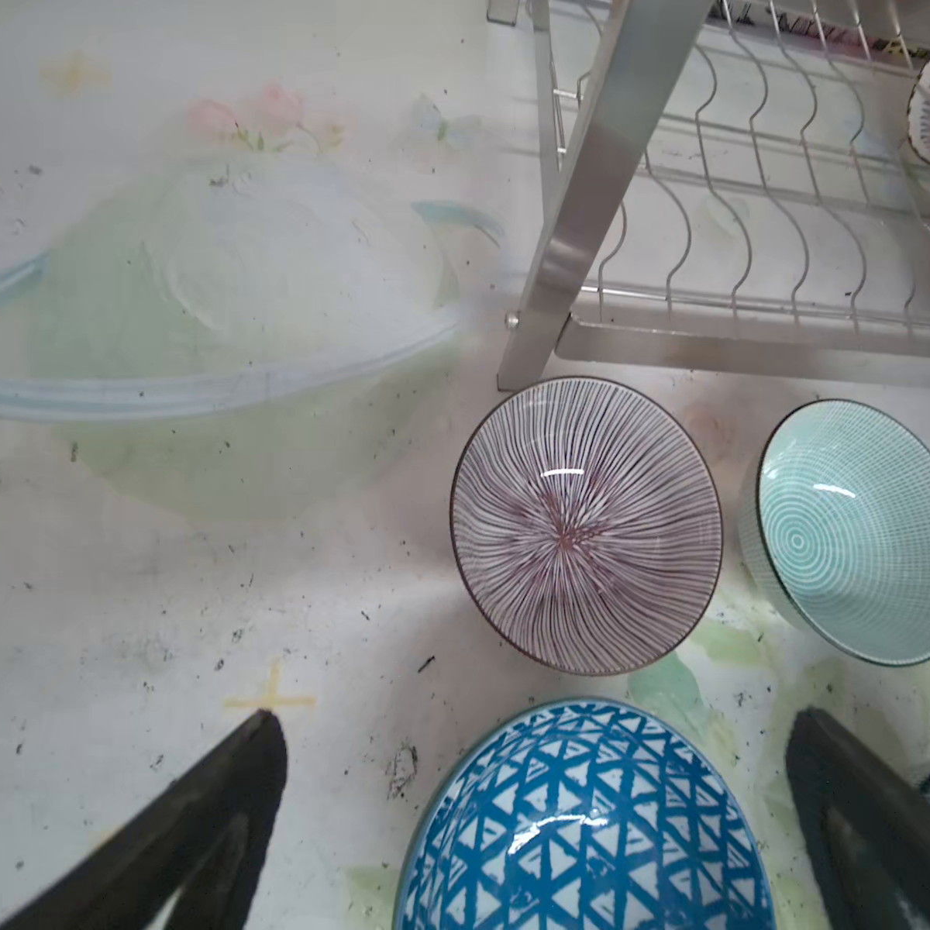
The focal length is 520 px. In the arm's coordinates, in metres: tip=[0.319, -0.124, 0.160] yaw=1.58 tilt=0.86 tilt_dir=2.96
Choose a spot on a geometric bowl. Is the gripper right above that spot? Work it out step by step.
Geometric bowl: pixel (581, 830)
Where the gripper would land: (463, 701)
Offset right in the image ≈ 0.047 m
Offset up in the image ≈ -0.043 m
Image right, in the arm's axes = (cos(yaw), sin(yaw)) = (cos(1.58), sin(1.58)) = (-0.009, 1.000)
Image up, in the arm's axes = (-sin(yaw), cos(yaw)) = (-1.000, -0.009)
Move = offset right × image right + offset up × image up = 0.047 × (-0.009, 1.000) + (-0.043) × (-1.000, -0.009) = (0.043, 0.047) m
Target = tip + move = (0.319, -0.124) + (0.043, 0.047) = (0.362, -0.077) m
Distance to move = √(0.043² + 0.047²) = 0.064 m
Lined up (within 0.02 m)? 0.064 ≥ 0.02, so no
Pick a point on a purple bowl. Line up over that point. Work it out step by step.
Purple bowl: pixel (585, 524)
Where the gripper would land: (463, 701)
Offset right in the image ≈ 0.055 m
Offset up in the image ≈ 0.073 m
Image right, in the arm's axes = (cos(yaw), sin(yaw)) = (cos(1.58), sin(1.58)) = (-0.009, 1.000)
Image up, in the arm's axes = (-sin(yaw), cos(yaw)) = (-1.000, -0.009)
Move = offset right × image right + offset up × image up = 0.055 × (-0.009, 1.000) + 0.073 × (-1.000, -0.009) = (-0.073, 0.054) m
Target = tip + move = (0.319, -0.124) + (-0.073, 0.054) = (0.246, -0.070) m
Distance to move = √((-0.073)² + 0.054²) = 0.091 m
Lined up before moving (within 0.02 m)? 0.091 ≥ 0.02, so no
